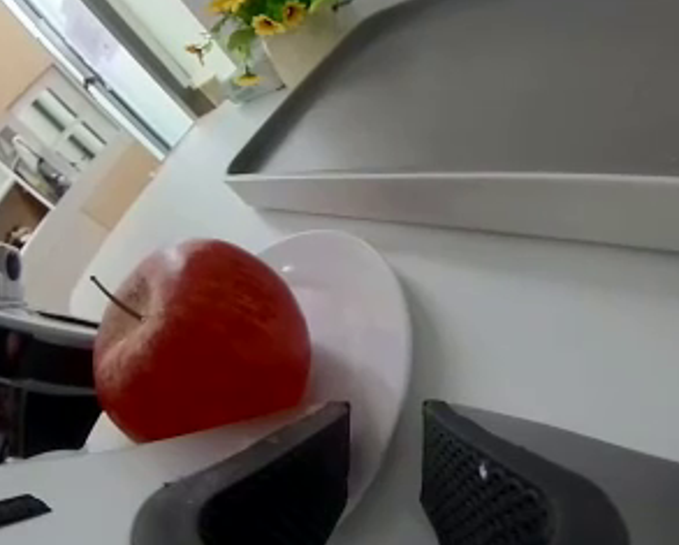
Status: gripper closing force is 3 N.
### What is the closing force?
3 N

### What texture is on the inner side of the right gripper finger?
It has a bumpy, grid-like texture.

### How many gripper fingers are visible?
Two fingers

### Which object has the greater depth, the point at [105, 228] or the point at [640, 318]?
the point at [105, 228]

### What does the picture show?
A gripper's view of a red apple on a white plate, next to a gray tray on a white table, with yellow flowers behind.

